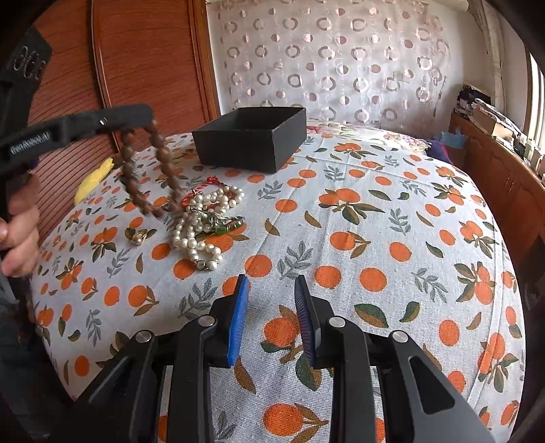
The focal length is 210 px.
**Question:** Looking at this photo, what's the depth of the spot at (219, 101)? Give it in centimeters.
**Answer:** about 205.2 centimeters

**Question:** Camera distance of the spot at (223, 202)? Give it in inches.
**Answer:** about 8.0 inches

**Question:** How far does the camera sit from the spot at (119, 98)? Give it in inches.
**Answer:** about 24.5 inches

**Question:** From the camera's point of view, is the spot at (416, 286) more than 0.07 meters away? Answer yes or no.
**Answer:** yes

